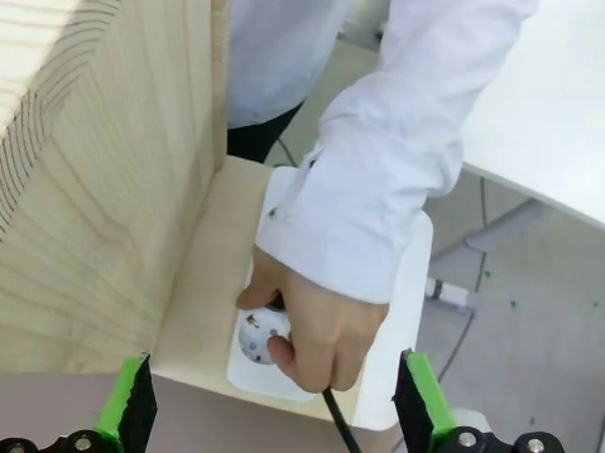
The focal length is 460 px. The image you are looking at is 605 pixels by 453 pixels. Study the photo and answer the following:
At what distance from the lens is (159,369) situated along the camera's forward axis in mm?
333

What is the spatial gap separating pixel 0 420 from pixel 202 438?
0.647ft

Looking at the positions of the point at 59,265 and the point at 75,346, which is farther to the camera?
the point at 75,346

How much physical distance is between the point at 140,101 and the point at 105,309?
0.298ft

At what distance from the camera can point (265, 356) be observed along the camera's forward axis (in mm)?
308

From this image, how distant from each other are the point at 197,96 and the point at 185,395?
0.263 metres

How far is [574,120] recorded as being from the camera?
22.70 inches

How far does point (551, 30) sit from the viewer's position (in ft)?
2.074

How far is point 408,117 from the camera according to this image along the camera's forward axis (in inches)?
9.85

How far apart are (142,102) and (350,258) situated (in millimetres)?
144

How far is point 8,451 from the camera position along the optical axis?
8.6 cm

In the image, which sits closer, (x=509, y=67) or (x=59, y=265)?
(x=59, y=265)

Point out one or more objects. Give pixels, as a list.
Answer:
- power strip (260, 351)
- cable (350, 439)

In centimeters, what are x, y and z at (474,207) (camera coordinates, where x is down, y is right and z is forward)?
(-6.9, 60.3, 153.3)

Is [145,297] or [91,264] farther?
[145,297]

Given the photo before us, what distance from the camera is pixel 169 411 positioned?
37.0 centimetres

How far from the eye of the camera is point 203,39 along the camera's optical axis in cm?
22.2

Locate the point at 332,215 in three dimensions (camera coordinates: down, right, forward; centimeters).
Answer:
(-0.6, 1.7, 25.3)
